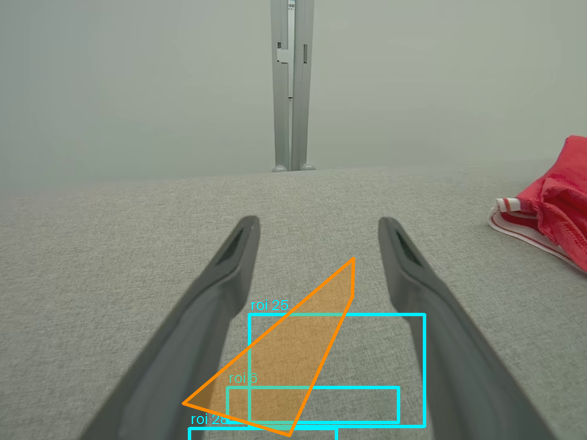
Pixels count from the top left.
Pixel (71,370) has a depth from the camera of 0.172 metres.
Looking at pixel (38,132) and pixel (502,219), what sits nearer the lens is pixel (502,219).
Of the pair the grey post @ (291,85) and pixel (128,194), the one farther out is the grey post @ (291,85).
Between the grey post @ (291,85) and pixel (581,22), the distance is 0.741 metres.
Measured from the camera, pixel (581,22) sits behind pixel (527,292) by 0.427 metres.
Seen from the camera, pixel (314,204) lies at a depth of 0.317 metres.
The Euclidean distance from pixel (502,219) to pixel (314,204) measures 0.193 metres.
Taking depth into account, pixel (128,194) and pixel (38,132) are 0.431 metres apart.
